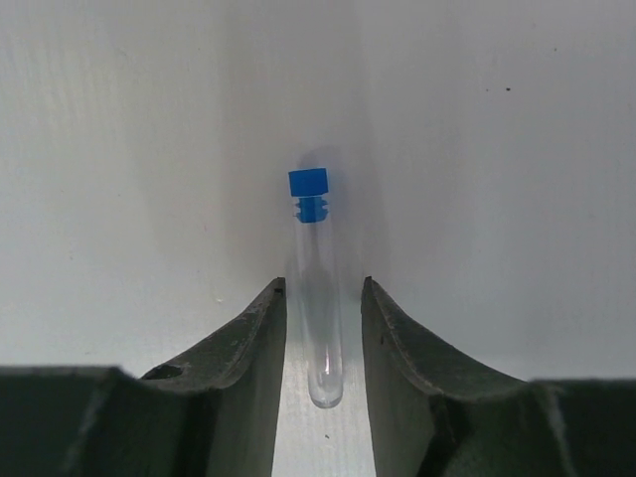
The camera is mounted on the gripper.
Laterally, the blue-capped tube lies away from the gripper tips by 3 mm to the left.
